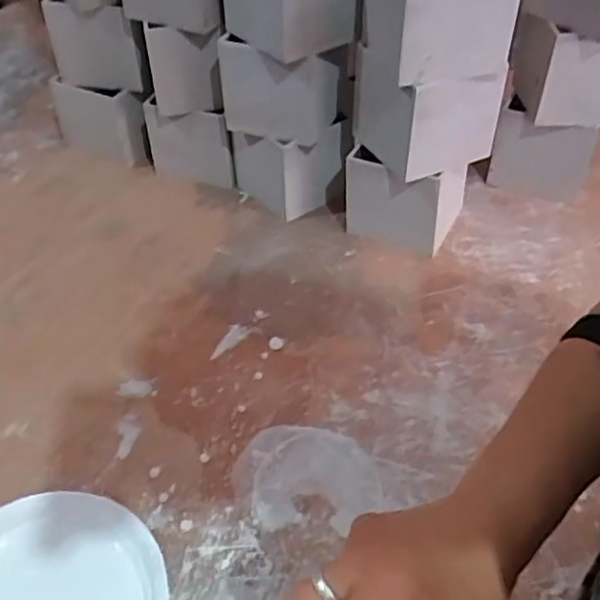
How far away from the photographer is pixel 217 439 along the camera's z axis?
1.972 feet

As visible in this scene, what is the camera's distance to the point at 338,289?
0.733m

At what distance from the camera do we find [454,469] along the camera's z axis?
57.1 cm

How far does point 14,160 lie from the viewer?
3.146ft

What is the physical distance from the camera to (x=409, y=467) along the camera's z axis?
1.889ft

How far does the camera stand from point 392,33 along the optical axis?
0.639m

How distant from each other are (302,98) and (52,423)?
43.1 cm

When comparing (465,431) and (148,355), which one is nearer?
(465,431)

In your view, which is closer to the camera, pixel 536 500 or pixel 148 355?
pixel 536 500

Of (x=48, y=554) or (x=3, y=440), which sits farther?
(x=3, y=440)

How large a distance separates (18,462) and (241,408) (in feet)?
0.647

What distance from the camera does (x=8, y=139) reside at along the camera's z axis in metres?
0.991

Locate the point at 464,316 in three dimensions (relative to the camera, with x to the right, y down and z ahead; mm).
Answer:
(171, 17, 696)

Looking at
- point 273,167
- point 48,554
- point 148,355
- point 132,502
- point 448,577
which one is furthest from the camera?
point 273,167

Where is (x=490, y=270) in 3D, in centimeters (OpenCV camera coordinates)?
(21.3, -3.3, 74.7)

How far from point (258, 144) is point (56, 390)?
0.347 metres

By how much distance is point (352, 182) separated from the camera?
2.431 feet

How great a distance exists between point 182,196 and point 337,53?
28.8 centimetres

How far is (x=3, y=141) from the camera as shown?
0.988 metres

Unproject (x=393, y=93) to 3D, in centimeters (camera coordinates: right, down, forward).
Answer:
(9.5, -21.0, 67.4)

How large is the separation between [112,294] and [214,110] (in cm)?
26.8

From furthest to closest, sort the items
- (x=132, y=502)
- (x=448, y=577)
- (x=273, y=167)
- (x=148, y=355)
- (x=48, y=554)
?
(x=273, y=167), (x=148, y=355), (x=132, y=502), (x=48, y=554), (x=448, y=577)

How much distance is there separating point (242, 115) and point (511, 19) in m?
0.299
